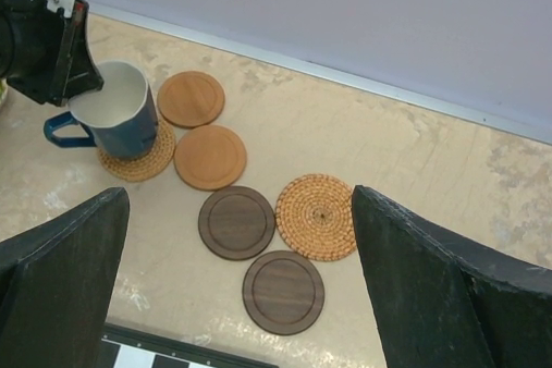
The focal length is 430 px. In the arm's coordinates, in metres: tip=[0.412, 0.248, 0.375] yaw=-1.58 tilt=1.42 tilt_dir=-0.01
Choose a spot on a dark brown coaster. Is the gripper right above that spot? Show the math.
Dark brown coaster: at (236, 222)
Where the gripper would land: (233, 332)
Error right in the picture ≈ 0.002 m
Error up in the picture ≈ 0.119 m
Picture right, in the arm's axes = (cos(yaw), sin(yaw)) = (cos(-1.58), sin(-1.58)) = (-0.009, -1.000)
Picture up, in the arm's axes = (-sin(yaw), cos(yaw)) = (1.000, -0.009)
Move = error right × picture right + error up × picture up = 0.002 × (-0.009, -1.000) + 0.119 × (1.000, -0.009) = (0.119, -0.003) m
Goal = tip + move = (0.412, 0.248) + (0.119, -0.003) = (0.531, 0.245) m
Distance to move = √(0.119² + (-0.003)²) = 0.119 m
Lined up (within 0.02 m)? 0.119 ≥ 0.02, so no
